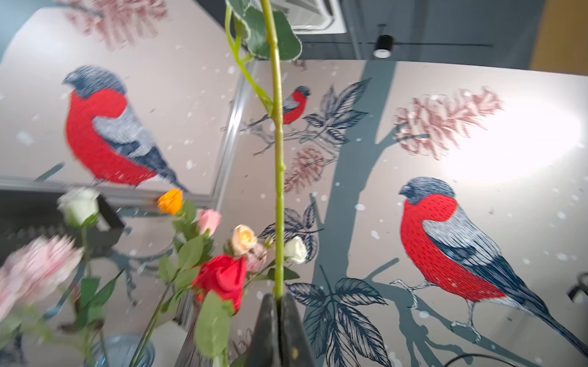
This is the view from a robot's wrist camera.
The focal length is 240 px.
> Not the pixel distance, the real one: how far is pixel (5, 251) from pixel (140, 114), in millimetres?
378 mm
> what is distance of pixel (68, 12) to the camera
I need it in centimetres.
41.4 cm
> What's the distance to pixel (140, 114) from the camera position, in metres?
0.584 m
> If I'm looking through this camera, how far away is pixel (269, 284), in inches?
30.7 in
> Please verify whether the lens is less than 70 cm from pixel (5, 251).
yep
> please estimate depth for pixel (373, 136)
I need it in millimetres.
685 mm
